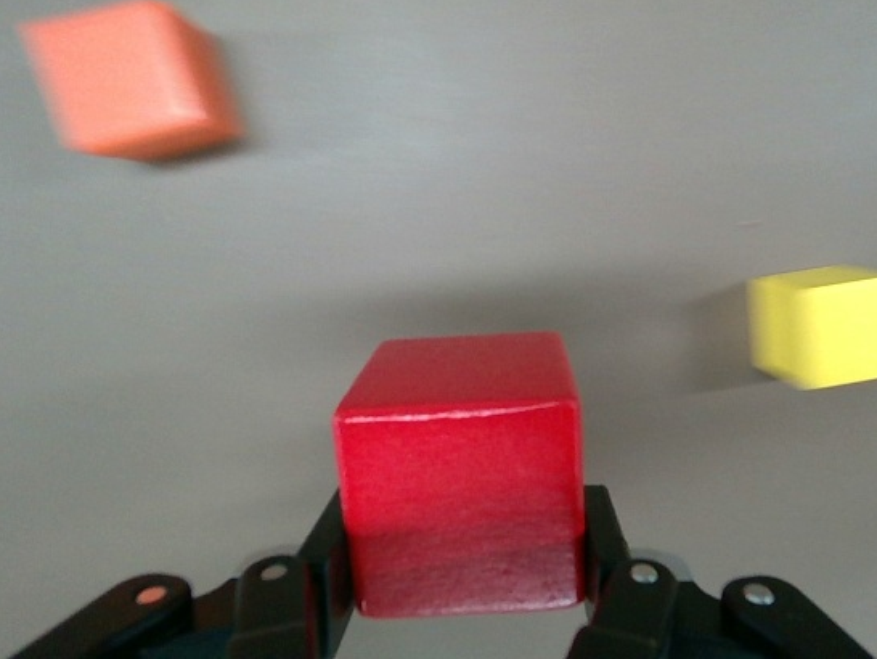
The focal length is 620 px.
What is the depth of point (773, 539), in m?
0.348
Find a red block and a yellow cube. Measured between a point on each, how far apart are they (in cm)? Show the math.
Red block: at (455, 429), depth ≈ 12.4 cm
Yellow cube: at (826, 325), depth ≈ 27.9 cm
Difference across the image ≈ 15.3 cm
Depth difference = 27.9 - 12.4 = 15.5 cm
Total distance = √(difference across the image² + depth difference²) = √(15.3² + 15.5²) = 21.8 cm
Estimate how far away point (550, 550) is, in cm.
13.0
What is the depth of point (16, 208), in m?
0.280
